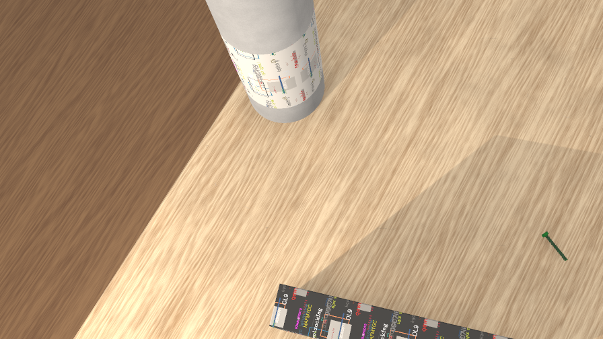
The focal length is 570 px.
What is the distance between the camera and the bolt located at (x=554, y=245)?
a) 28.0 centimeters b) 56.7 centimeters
b) 56.7 centimeters
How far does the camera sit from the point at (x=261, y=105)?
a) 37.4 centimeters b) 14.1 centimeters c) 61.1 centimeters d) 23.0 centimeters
c) 61.1 centimeters
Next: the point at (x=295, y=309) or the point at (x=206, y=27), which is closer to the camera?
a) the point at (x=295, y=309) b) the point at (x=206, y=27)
a) the point at (x=295, y=309)
